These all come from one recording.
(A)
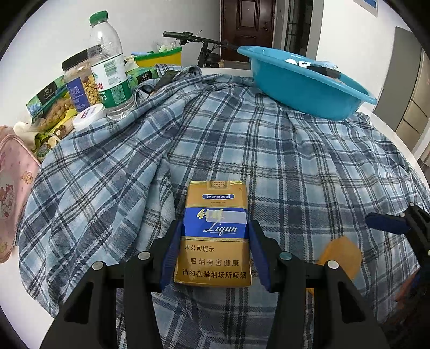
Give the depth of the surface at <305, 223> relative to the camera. 14.2 centimeters.
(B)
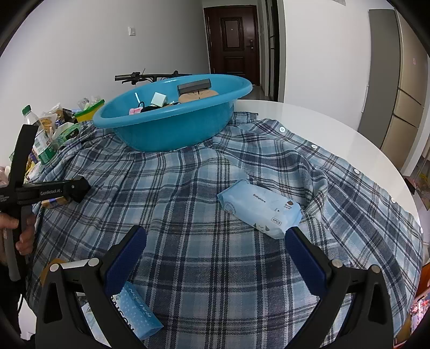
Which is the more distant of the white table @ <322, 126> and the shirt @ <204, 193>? The white table.
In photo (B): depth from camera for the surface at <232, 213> 17.2 centimeters.
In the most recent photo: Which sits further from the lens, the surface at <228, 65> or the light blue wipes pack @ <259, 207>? The surface at <228, 65>.
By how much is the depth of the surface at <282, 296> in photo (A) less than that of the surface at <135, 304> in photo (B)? 4.3 centimeters.
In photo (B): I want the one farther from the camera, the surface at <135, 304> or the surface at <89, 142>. The surface at <89, 142>.
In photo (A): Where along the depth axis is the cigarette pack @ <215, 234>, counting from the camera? 11.1 centimeters.
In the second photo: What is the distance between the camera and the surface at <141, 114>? 18.9 centimeters.
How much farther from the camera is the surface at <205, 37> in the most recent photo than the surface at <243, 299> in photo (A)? 268.9 centimeters.
